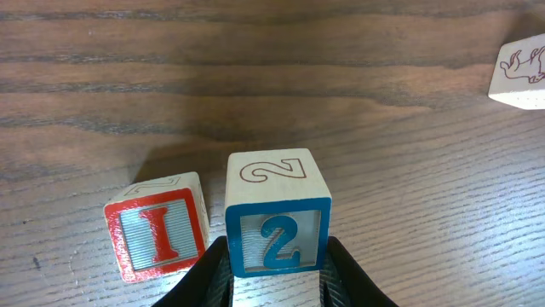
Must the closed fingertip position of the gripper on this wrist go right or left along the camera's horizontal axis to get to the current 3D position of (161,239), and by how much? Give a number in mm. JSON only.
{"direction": "left", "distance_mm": 39}

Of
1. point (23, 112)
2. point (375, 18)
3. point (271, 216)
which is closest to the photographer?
point (271, 216)

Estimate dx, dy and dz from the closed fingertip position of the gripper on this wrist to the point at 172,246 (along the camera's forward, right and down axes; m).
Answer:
(0.002, -0.035, -0.001)

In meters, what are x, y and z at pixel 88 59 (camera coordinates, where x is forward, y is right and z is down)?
(0.112, -0.076, -0.039)

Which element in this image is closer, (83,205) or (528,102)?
(83,205)

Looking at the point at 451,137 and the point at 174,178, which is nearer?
the point at 174,178

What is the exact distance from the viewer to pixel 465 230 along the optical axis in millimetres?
161

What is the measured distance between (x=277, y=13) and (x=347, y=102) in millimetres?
53

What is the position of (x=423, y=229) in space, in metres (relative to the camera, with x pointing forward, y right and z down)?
(0.155, 0.084, 0.043)

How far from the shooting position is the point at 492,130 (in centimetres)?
15.6

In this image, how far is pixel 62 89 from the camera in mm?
111

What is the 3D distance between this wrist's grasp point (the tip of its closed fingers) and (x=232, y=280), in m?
0.017

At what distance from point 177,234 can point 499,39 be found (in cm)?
18.9

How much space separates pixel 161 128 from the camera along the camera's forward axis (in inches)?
4.75

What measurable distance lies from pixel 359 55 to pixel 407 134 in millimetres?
49

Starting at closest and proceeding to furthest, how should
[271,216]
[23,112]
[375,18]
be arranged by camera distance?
[271,216] → [23,112] → [375,18]

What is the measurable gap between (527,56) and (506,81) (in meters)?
0.013

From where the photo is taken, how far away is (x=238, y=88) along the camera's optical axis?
125 millimetres

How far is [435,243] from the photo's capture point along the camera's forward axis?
0.158 meters

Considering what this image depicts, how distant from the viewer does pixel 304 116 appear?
0.437 ft

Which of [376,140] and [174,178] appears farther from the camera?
[376,140]

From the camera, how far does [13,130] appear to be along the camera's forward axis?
110 millimetres

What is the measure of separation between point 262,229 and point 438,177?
12.1cm

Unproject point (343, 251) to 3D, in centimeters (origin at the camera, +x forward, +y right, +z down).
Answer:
(8.1, 2.0, 2.9)

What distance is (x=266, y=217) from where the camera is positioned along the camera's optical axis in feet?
0.251

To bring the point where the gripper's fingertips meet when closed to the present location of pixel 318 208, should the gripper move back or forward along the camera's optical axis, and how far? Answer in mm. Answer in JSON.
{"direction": "back", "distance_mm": 19}

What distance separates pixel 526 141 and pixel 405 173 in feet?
0.268
